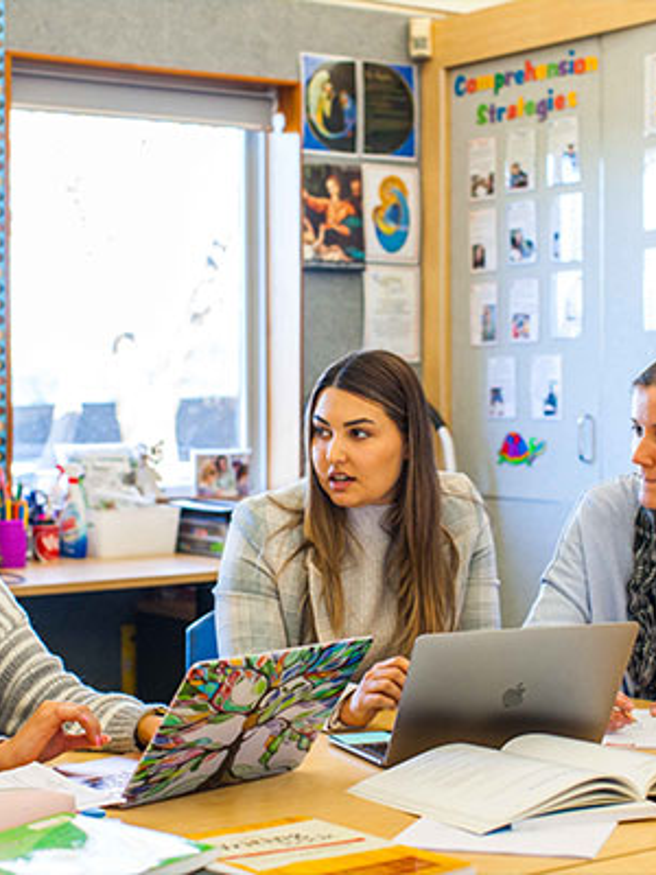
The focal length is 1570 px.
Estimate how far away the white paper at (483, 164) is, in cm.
462.5
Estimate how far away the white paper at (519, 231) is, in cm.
450.8
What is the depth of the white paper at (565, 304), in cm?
438.7
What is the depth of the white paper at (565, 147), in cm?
439.8
